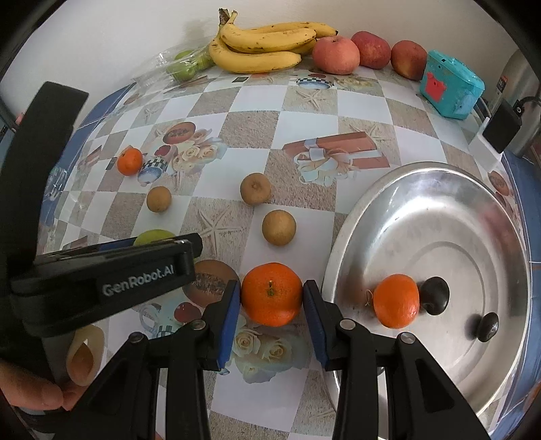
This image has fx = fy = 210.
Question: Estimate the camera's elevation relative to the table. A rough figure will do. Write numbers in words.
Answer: fifteen centimetres

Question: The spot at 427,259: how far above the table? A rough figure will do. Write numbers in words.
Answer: zero centimetres

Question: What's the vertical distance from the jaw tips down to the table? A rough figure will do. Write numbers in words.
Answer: two centimetres

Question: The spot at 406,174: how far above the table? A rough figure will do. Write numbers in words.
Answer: three centimetres

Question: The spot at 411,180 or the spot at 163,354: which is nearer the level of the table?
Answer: the spot at 411,180

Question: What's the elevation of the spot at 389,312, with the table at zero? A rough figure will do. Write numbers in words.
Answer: three centimetres

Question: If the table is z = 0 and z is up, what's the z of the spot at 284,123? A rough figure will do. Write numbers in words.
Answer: zero centimetres

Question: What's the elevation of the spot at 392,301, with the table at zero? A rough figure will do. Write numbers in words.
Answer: three centimetres

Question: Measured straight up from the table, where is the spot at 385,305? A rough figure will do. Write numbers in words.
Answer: three centimetres

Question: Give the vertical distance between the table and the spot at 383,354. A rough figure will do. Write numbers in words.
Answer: seven centimetres

